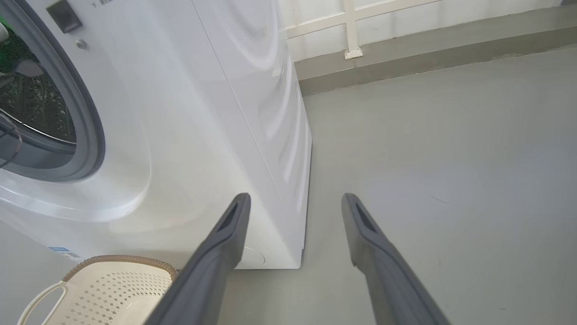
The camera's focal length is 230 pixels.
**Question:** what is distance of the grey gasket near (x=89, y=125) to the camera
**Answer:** 25.3 centimetres

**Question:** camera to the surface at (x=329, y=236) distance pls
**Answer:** 46.5 centimetres

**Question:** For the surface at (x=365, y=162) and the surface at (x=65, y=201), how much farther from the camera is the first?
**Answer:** 21.2 centimetres

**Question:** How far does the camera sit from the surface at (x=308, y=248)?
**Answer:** 45.9 centimetres

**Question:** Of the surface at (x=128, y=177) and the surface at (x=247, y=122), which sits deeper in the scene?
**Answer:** the surface at (x=128, y=177)

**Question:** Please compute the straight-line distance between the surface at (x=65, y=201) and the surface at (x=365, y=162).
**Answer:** 61.6 centimetres

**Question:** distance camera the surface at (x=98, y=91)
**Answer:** 22.4 centimetres

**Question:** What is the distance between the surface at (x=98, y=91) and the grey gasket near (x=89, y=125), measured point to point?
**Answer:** 5.4 centimetres

